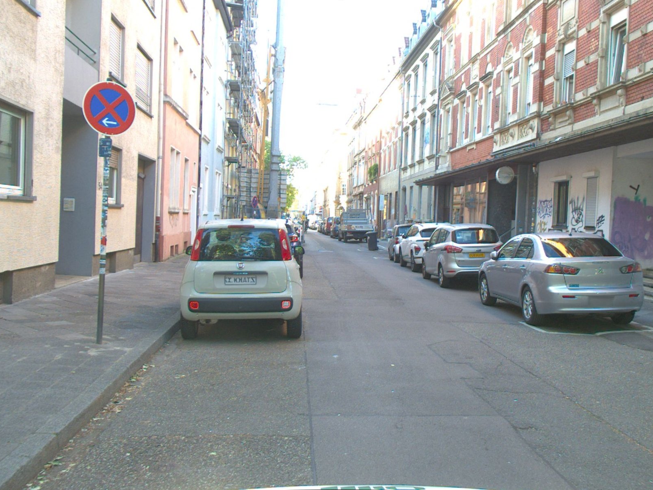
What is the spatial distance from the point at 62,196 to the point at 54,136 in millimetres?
2959

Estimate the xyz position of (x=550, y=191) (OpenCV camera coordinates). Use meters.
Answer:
(6.89, -1.57, 20.15)

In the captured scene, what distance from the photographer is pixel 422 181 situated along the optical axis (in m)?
34.2

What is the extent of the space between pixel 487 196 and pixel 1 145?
18.1 m

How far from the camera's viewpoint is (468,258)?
54.3ft

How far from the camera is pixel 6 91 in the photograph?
30.4 feet

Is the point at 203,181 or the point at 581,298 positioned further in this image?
the point at 203,181

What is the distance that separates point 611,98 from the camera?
16.4m

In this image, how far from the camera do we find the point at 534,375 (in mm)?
7052

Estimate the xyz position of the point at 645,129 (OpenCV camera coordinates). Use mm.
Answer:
(6517, -2253, 13350)

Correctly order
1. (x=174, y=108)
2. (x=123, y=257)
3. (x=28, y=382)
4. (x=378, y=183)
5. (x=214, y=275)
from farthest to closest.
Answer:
(x=378, y=183) → (x=174, y=108) → (x=123, y=257) → (x=214, y=275) → (x=28, y=382)

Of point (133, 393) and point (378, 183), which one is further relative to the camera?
point (378, 183)

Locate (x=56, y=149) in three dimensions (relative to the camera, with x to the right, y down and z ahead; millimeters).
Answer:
(-4621, -1556, 11347)

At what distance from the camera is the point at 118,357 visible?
272 inches

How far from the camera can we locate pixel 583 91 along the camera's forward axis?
1807 cm

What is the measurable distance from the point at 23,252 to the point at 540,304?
811cm

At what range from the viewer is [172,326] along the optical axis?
29.6 ft

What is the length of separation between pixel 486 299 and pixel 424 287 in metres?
2.88

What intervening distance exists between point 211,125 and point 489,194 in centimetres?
1454

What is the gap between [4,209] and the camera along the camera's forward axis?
9.34m

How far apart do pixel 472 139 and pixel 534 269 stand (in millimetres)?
19577

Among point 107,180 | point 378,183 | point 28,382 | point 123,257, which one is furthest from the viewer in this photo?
point 378,183
